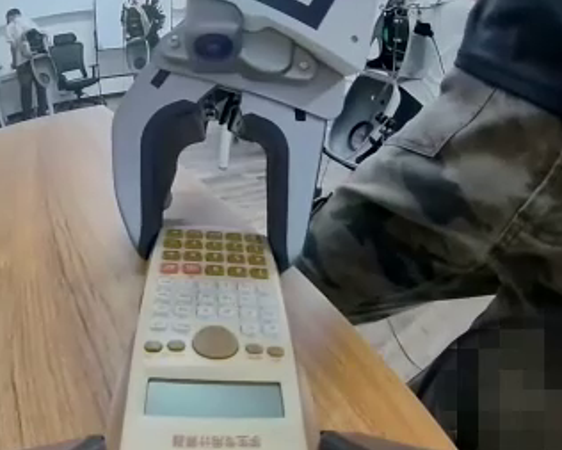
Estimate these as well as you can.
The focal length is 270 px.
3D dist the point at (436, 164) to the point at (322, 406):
19 centimetres.
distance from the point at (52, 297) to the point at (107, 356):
6 centimetres.
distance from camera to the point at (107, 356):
10 centimetres.
